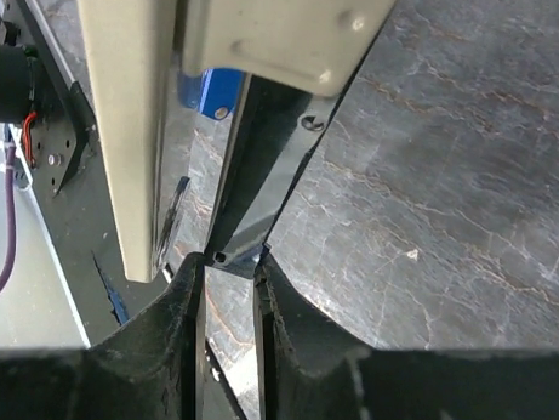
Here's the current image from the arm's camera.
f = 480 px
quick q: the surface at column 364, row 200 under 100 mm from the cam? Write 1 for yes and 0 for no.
0
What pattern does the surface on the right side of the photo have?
Marble-like veins
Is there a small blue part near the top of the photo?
Yes
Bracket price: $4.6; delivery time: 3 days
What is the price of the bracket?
$4.6
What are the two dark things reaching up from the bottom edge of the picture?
Gripper fingers
